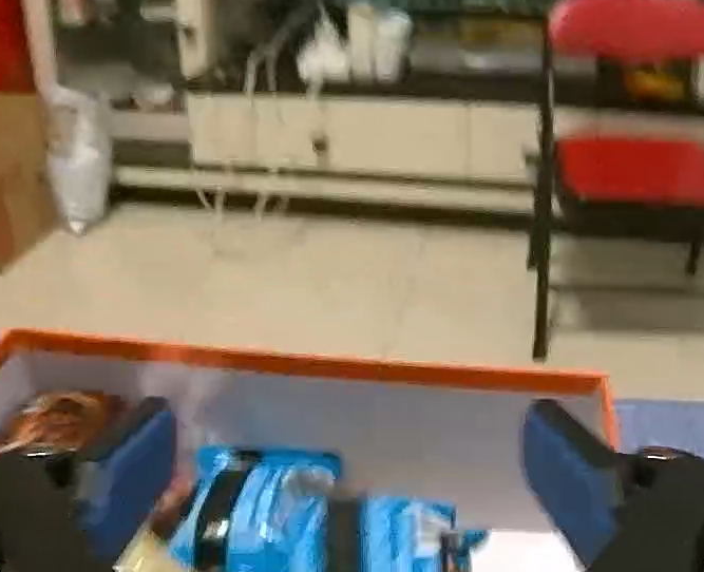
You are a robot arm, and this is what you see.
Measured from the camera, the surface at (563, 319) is 4.1 ft away.
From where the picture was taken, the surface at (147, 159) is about 5.4 ft away.
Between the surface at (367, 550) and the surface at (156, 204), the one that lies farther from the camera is the surface at (156, 204).
